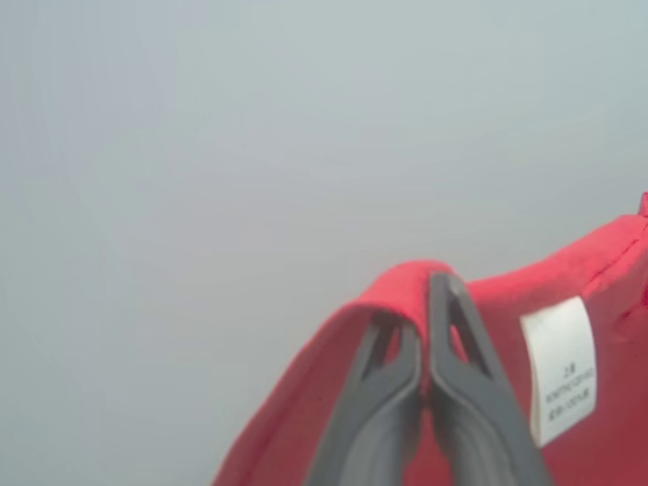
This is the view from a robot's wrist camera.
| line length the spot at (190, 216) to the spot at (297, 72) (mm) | 136 |
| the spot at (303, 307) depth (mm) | 495 |
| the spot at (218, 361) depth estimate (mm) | 493 |
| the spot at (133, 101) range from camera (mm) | 427 |
